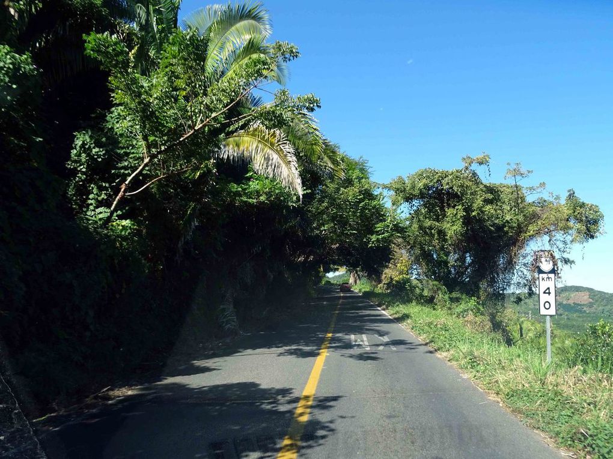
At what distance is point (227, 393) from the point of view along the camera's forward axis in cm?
811

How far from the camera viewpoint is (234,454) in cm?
525

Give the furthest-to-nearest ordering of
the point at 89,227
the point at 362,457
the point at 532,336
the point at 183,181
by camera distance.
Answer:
the point at 532,336 → the point at 183,181 → the point at 89,227 → the point at 362,457

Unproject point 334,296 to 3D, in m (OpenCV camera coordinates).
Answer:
(2.89, 6.95, 50.75)

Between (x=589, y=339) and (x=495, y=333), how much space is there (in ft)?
25.9

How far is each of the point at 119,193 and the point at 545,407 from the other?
8.44 m

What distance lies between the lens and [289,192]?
1565cm

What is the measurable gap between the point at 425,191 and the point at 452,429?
67.2 feet

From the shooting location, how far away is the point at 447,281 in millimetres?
27562

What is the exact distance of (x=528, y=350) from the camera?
11242 millimetres

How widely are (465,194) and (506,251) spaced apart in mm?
3708

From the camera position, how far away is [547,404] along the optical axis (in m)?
6.62

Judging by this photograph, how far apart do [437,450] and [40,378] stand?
5.53 metres

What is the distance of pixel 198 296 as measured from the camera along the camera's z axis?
14.6 m

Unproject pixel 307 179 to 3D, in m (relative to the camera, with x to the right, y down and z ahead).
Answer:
(0.03, -1.89, 18.66)

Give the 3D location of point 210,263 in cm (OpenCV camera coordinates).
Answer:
(-294, 103, 1498)

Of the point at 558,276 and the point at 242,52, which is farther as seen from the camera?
the point at 558,276

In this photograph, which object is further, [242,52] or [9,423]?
[242,52]

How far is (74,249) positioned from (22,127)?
6.53ft

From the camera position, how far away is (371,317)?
24031 mm

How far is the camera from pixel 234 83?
351 inches

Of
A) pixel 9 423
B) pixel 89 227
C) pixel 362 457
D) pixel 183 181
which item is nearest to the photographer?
pixel 362 457

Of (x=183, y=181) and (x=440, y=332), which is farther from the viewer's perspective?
(x=440, y=332)
